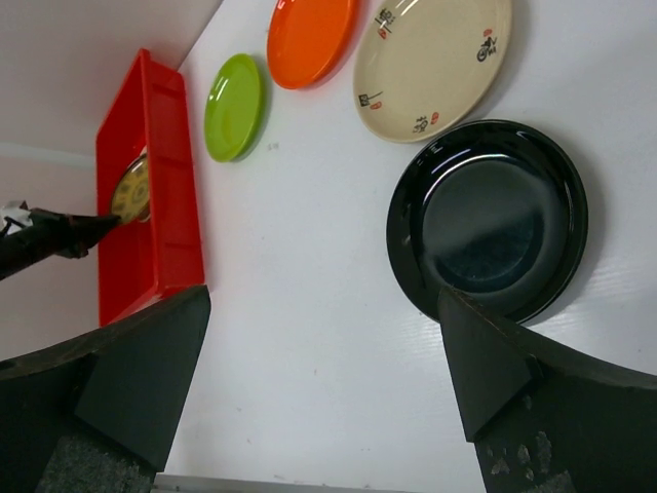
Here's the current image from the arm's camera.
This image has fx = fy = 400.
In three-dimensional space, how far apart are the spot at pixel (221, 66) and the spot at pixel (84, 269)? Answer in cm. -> It's about 54.6 centimetres.
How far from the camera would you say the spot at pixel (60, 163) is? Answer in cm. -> It's roughly 91.2 centimetres from the lens.
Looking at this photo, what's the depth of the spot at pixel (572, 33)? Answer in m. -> 0.261 metres, roughly.
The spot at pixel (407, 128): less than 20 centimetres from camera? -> no
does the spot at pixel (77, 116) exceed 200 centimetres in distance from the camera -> no
